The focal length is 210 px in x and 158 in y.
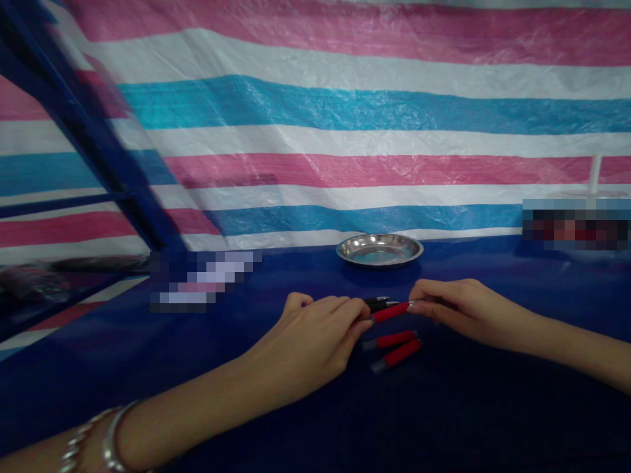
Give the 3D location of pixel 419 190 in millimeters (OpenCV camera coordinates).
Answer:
(210, -125, 400)

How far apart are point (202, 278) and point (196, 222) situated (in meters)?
0.151

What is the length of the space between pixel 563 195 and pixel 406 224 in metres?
0.347

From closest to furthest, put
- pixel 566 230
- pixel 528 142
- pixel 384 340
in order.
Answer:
pixel 384 340
pixel 528 142
pixel 566 230

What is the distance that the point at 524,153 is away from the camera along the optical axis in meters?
0.349

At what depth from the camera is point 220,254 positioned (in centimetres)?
54.9

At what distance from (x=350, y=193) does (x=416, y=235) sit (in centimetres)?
20.3

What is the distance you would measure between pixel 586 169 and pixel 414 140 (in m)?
0.399

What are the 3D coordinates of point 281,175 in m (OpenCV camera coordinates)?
(-0.058, -0.153, 0.435)

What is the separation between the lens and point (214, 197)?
48.6cm

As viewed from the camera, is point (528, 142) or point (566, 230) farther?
point (566, 230)

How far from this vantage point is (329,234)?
0.496 meters

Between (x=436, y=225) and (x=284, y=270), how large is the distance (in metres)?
0.388

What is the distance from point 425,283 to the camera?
0.171 metres

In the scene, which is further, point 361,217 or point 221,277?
point 221,277

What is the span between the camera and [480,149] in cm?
35.5

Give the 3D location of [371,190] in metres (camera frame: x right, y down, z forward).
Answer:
(0.109, -0.120, 0.408)

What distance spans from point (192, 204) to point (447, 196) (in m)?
0.503

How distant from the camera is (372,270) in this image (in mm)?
354

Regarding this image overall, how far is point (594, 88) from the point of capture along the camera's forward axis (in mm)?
280

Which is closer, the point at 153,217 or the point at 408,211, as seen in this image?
the point at 408,211

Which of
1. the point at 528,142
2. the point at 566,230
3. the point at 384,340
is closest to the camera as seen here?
the point at 384,340

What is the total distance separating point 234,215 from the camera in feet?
1.664
